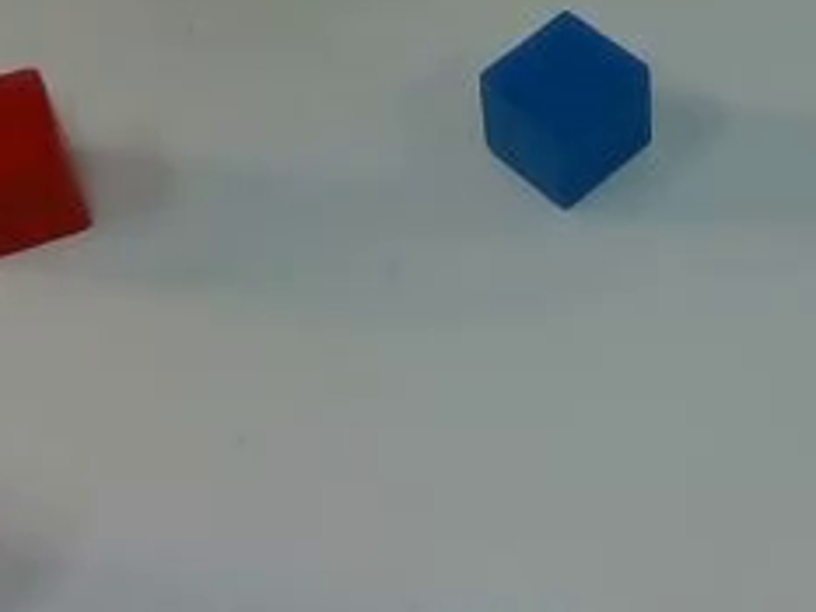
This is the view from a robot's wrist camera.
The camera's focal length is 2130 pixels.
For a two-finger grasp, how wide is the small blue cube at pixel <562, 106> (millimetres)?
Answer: Roughly 41 millimetres
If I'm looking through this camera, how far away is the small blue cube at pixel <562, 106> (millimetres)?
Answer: Roughly 487 millimetres
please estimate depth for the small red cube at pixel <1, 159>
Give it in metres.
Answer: Roughly 0.482 metres
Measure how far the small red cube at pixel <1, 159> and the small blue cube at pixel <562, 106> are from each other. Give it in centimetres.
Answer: Roughly 12.6 centimetres
